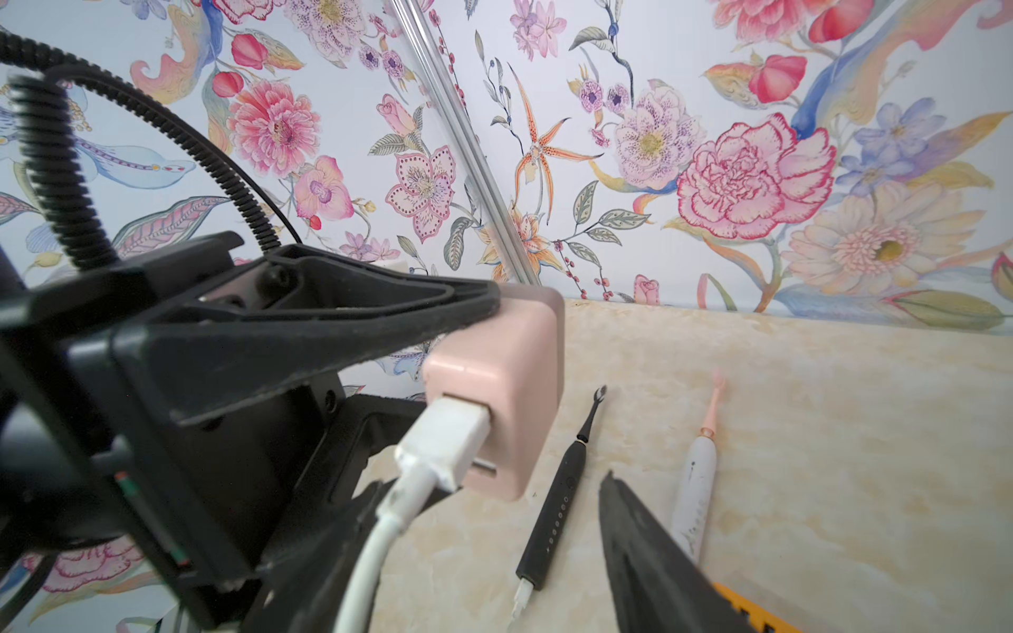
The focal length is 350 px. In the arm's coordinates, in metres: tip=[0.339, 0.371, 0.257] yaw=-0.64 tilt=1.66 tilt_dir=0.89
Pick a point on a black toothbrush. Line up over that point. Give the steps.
Black toothbrush: at (553, 515)
Going straight down, the gripper lands at: (497, 506)
Error right in the image ~ -0.040 m, after correcting for the viewing angle (in raw pixels, the point is right of the landing spot)
Error up in the image ~ 0.170 m, after correcting for the viewing angle (in raw pixels, the point is below the landing spot)
Image right, in the arm's axes = (cos(yaw), sin(yaw)) = (cos(-0.64), sin(-0.64)) = (0.802, -0.597)
Image up, in the arm's axes = (-sin(yaw), cos(yaw)) = (0.597, 0.802)
Move = error right * image right + error up * image up = -0.040 * (0.802, -0.597) + 0.170 * (0.597, 0.802) = (0.069, 0.160) m
Target = tip + move = (0.339, 0.371) + (0.069, 0.160) = (0.408, 0.531) m
Distance to move = sqrt(0.069**2 + 0.160**2) = 0.174 m
Lined up before the move (within 0.02 m)? 0.174 >= 0.02, so no
